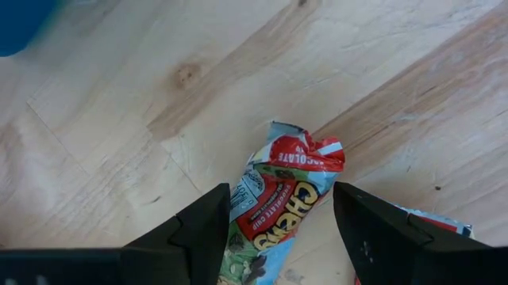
What's the spacing between the jaw tips and the chocolate-chip granola bar at (x=274, y=201)? Give it in inches. Answer: 0.5
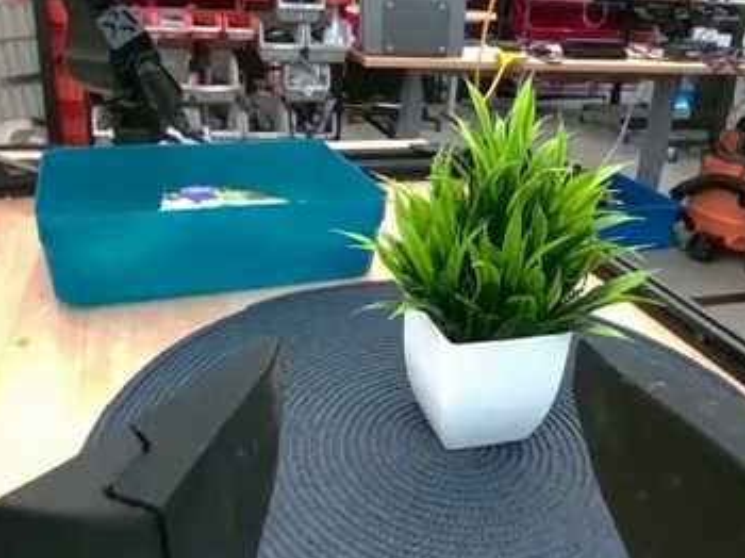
What's the spacing between the jaw tips and the small green plant at (x=501, y=265)? Give it in inches. Answer: 8.3
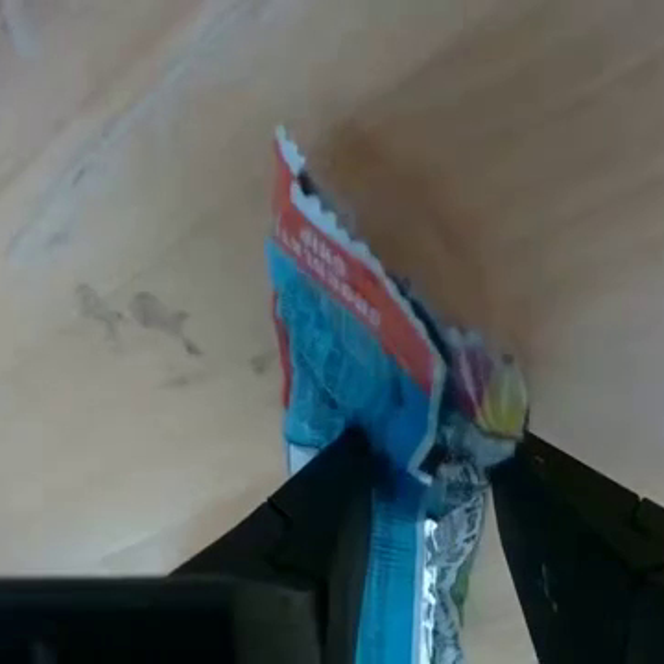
What's the spacing between the jaw tips and the blue-and-red wrapped granola bar at (x=351, y=316)? Give it in inches. Answer: 1.3
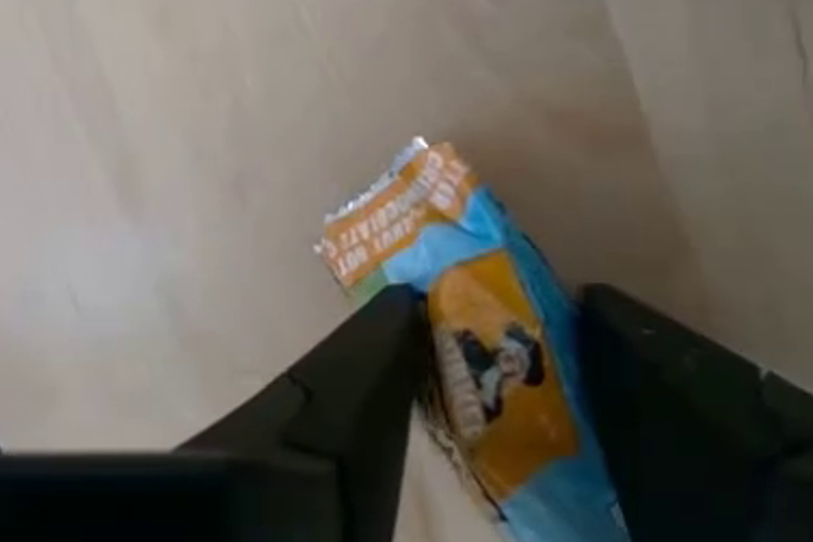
What's the spacing between the jaw tips and the blue-and-orange granola bar at (x=481, y=337)? Give it in inches. Answer: 0.8
